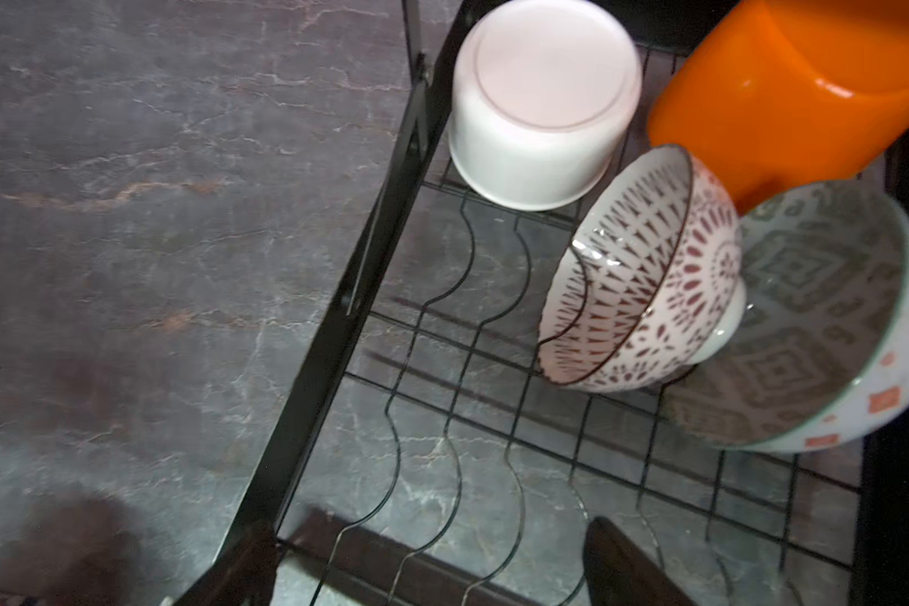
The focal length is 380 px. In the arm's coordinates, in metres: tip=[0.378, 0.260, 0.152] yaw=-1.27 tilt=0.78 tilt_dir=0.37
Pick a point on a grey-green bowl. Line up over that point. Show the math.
Grey-green bowl: pixel (815, 326)
Going straight down, the gripper lands at: (439, 492)
Gap right in the picture ≈ 0.191 m
Gap up in the picture ≈ 0.076 m
Picture right, in the arm's axes = (cos(yaw), sin(yaw)) = (cos(-1.27), sin(-1.27)) = (0.296, -0.955)
Picture up, in the arm's axes = (-sin(yaw), cos(yaw)) = (0.955, 0.296)
Move = gap right · picture right + gap up · picture up = 0.191 · (0.296, -0.955) + 0.076 · (0.955, 0.296) = (0.129, -0.160) m
New position = tip + move = (0.378, 0.260) + (0.129, -0.160) = (0.507, 0.100) m
Distance to move = √(0.129² + (-0.160)²) = 0.206 m
Already lined up (within 0.02 m)? 0.206 ≥ 0.02, so no
